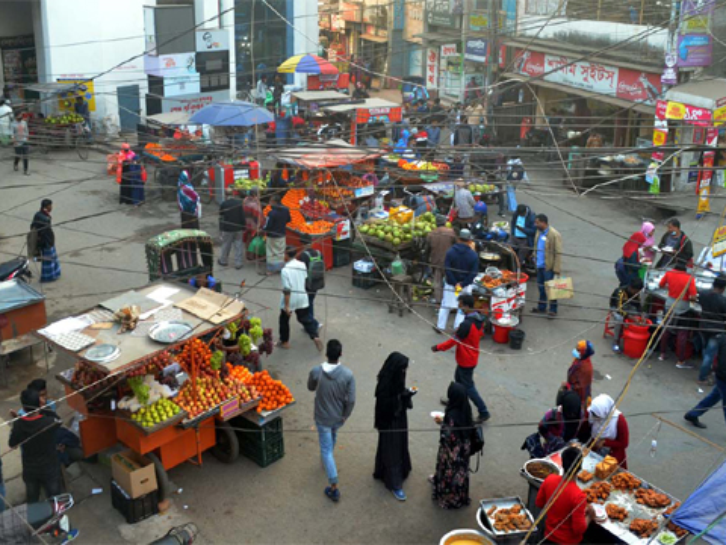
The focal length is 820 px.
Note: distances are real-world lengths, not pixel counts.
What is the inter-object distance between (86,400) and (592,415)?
5.43 meters

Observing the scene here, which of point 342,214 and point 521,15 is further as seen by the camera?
point 521,15

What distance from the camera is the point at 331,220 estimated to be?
16.0m

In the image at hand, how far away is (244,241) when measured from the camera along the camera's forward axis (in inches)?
639

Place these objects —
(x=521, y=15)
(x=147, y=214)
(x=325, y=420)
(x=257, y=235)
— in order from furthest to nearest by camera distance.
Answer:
(x=521, y=15)
(x=147, y=214)
(x=257, y=235)
(x=325, y=420)

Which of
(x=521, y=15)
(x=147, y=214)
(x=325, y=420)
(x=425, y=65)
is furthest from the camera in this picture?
(x=425, y=65)

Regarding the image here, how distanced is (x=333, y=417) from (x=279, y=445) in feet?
3.80

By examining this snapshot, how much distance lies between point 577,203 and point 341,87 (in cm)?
1326

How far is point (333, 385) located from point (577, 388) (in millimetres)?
2921

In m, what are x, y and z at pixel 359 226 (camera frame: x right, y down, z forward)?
(-0.07, -0.87, 15.41)

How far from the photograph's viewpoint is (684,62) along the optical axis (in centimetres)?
1986

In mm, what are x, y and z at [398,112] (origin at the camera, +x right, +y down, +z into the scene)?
(1031, -4645, 23863)

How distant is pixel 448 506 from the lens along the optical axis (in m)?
8.80

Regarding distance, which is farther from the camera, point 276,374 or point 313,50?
point 313,50

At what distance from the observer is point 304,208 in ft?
53.6

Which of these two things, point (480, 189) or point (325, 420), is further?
point (480, 189)

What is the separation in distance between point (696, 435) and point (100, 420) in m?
6.94

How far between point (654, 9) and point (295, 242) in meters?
12.5

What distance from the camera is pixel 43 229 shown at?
13491 millimetres

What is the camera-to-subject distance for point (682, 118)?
18.2 meters

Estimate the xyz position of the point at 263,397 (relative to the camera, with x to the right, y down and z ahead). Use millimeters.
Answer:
(-1144, 1439, 9419)

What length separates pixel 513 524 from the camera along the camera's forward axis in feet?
25.9

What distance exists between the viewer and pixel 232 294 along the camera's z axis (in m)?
14.1
